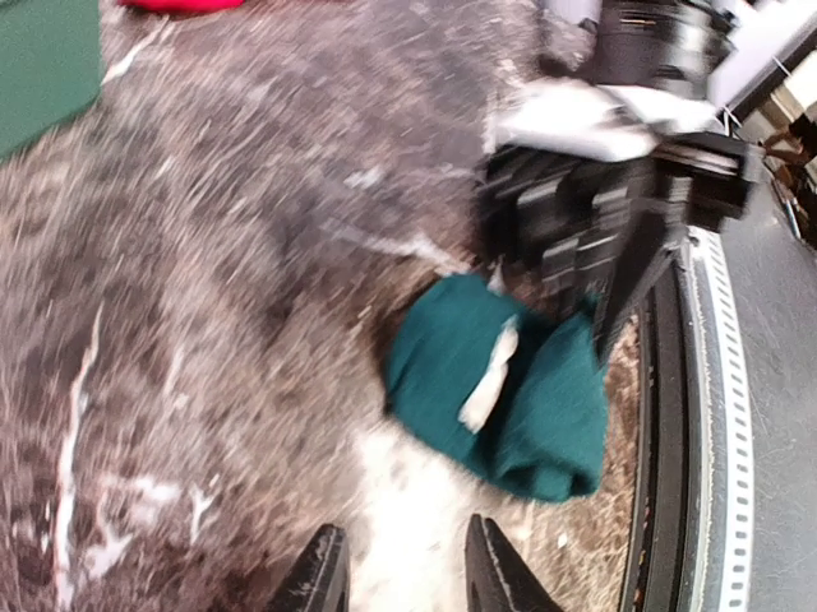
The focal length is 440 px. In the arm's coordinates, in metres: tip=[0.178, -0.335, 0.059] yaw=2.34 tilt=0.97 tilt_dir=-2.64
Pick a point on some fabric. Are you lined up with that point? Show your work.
Fabric: pixel (538, 449)
Going straight down, the gripper lands at: (352, 533)
Gap right in the image ≈ 0.056 m
Gap up in the image ≈ 0.026 m
Image right, in the arm's axes = (cos(yaw), sin(yaw)) = (cos(2.34), sin(2.34)) = (-0.696, 0.718)
Image up, in the arm's axes = (-sin(yaw), cos(yaw)) = (-0.718, -0.696)
Move = gap right · image right + gap up · image up = 0.056 · (-0.696, 0.718) + 0.026 · (-0.718, -0.696) = (-0.058, 0.022) m
New position = tip + move = (0.178, -0.335) + (-0.058, 0.022) = (0.120, -0.313) m
Length of the move = √((-0.058)² + 0.022²) = 0.062 m
Lined up (within 0.02 m)? 0.062 ≥ 0.02, so no
